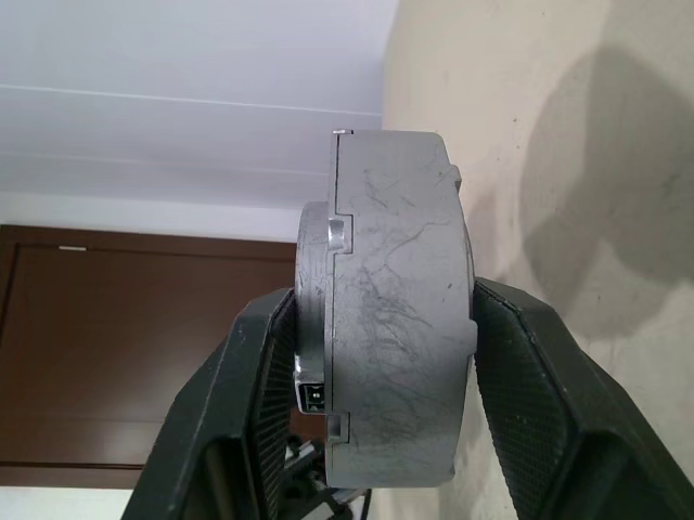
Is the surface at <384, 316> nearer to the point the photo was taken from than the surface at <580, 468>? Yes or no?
No.
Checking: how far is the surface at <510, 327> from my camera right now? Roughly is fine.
8 cm.
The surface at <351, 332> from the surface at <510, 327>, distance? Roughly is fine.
3 cm.
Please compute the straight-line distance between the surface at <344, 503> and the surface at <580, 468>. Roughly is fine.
22 cm.
